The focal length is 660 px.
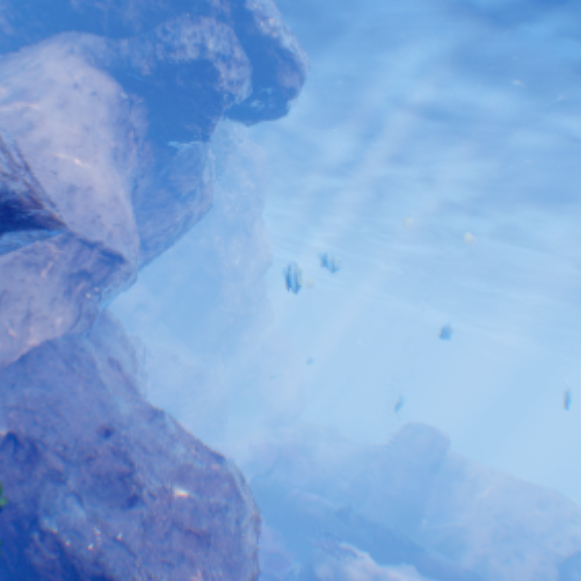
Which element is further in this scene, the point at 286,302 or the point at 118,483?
the point at 286,302

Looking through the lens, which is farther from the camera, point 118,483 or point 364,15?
point 364,15

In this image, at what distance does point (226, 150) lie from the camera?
71.5 feet

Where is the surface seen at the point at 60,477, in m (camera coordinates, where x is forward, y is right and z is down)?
(7.66, -2.65, 2.06)

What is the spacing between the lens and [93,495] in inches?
299

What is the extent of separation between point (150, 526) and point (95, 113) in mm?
6908

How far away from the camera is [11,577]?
763 cm

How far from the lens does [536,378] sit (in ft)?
284

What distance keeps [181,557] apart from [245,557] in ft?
2.33

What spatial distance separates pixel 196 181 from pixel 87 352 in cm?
728

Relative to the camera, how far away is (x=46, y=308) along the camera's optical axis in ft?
30.8

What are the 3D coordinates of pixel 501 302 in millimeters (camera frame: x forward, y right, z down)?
(46626, 13650, 340)

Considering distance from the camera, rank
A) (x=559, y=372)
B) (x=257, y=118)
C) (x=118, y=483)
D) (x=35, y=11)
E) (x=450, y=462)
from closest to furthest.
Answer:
1. (x=118, y=483)
2. (x=35, y=11)
3. (x=257, y=118)
4. (x=450, y=462)
5. (x=559, y=372)

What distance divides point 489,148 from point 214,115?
482 inches

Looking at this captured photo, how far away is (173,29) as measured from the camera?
1151 centimetres

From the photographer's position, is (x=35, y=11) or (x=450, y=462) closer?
(x=35, y=11)

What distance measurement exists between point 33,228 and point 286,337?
36028mm

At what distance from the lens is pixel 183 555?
7382 mm

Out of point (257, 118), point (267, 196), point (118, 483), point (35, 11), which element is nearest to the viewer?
point (118, 483)

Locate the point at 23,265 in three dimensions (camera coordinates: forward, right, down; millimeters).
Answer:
(9317, -3945, -375)

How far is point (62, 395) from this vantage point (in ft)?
27.9

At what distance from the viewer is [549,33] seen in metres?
14.6

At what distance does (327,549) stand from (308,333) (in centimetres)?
5055
